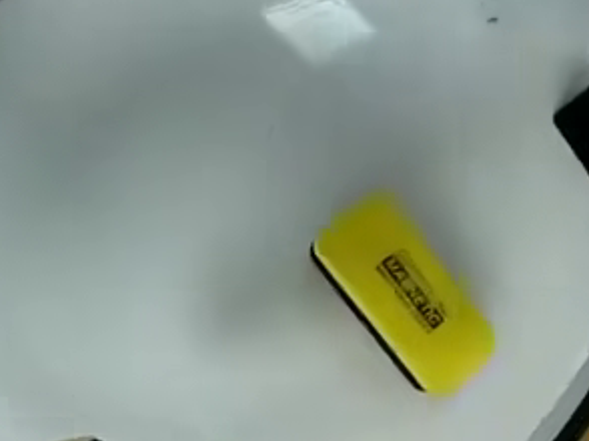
Teleop here, how wide is the yellow eraser so I can set the jaws?
Answer: ~52 mm.
how long is the yellow eraser actually, not in the image
Answer: ~111 mm.
